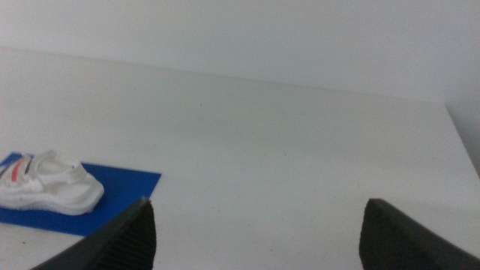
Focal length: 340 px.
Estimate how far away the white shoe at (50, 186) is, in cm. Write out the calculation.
Real size ≈ 6.1 cm
Opposite edges: (48, 210), (54, 152)
Size in the image = √((54 − 48)² + (210 − 152)²) = 58 px
Depth = focal length × real size ÷ size in the image = 340 × 6.1 ÷ 58 = 35.8 cm
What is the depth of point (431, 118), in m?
0.541
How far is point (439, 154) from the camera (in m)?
0.463
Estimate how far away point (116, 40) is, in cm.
62.8
